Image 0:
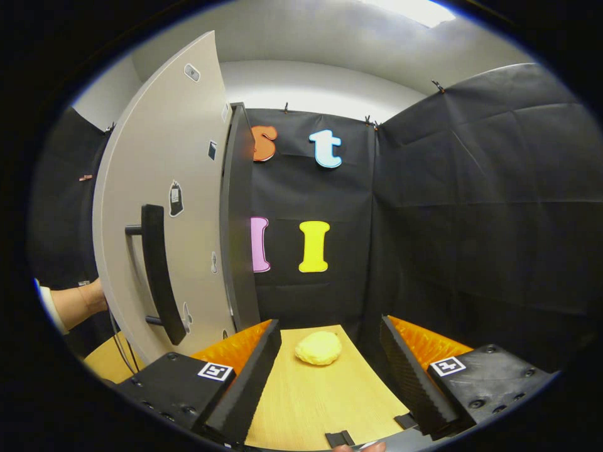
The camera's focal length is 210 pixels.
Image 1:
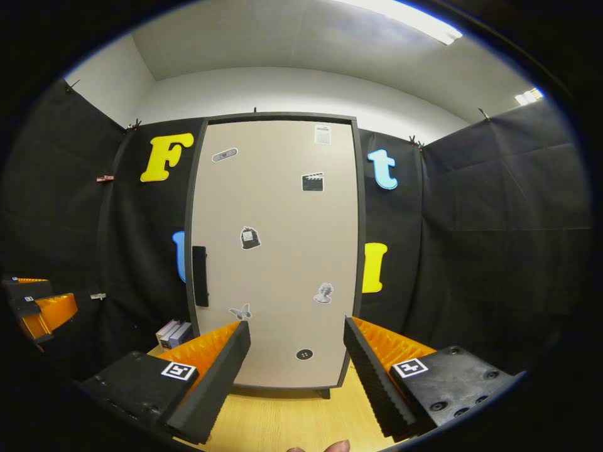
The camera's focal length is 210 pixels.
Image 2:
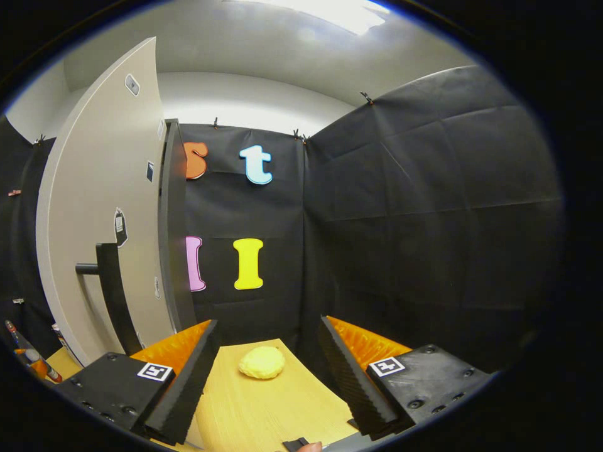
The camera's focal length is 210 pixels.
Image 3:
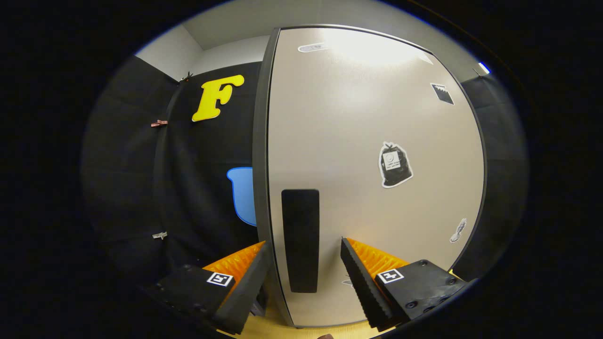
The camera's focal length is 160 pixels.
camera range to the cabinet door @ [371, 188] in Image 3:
158 millimetres
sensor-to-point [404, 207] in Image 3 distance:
158 millimetres
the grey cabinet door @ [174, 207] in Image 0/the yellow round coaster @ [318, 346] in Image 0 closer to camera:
the grey cabinet door
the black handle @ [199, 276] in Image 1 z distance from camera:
340 millimetres
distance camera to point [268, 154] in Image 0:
908 millimetres
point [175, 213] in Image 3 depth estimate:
545 millimetres
